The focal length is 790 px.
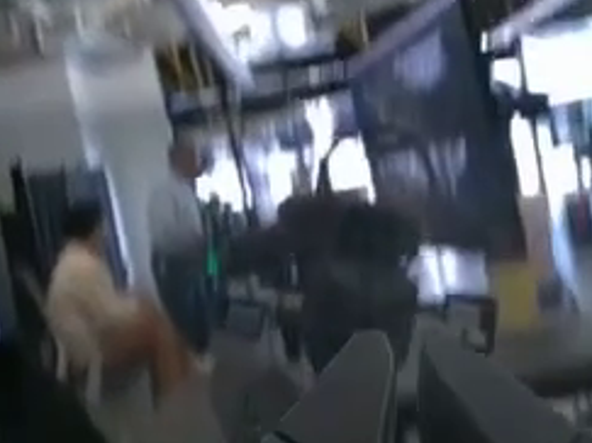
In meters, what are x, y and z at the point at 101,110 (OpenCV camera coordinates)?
(-1.163, -0.663, 4.815)

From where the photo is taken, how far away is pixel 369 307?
0.464 meters

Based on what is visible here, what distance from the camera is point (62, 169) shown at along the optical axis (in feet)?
15.677

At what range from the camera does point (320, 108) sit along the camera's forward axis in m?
4.689

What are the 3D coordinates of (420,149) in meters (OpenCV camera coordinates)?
(0.196, -0.112, 1.236)

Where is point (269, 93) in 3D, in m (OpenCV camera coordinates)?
(-0.155, -0.764, 4.770)

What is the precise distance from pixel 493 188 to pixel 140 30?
406.7 centimetres

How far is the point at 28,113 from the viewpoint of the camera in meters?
4.783

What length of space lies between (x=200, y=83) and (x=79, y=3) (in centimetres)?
84.5

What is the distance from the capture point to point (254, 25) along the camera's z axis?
472.5cm

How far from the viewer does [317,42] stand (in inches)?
187.48

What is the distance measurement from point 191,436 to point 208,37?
3.699 metres

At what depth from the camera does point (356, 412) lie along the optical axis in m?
0.078

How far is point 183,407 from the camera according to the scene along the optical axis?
1489 millimetres

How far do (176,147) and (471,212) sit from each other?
3.828 m

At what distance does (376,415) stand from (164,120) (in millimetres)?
4859

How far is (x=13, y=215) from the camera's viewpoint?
476.8 cm
